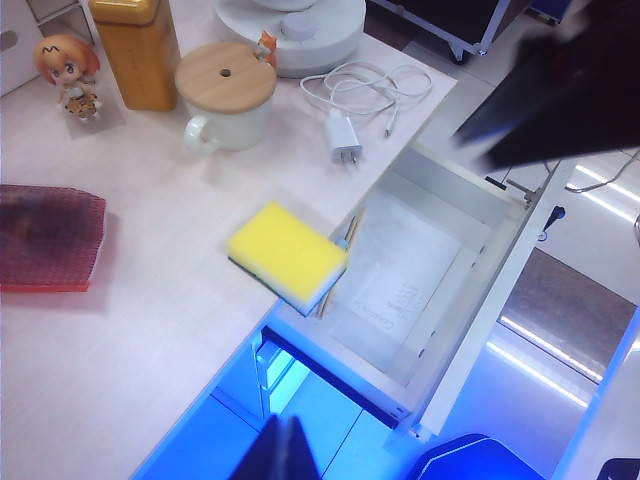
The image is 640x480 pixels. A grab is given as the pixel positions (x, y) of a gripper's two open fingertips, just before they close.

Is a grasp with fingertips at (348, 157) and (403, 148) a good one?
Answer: No

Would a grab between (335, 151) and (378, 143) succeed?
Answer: No

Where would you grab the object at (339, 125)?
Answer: [[316, 142], [358, 134]]

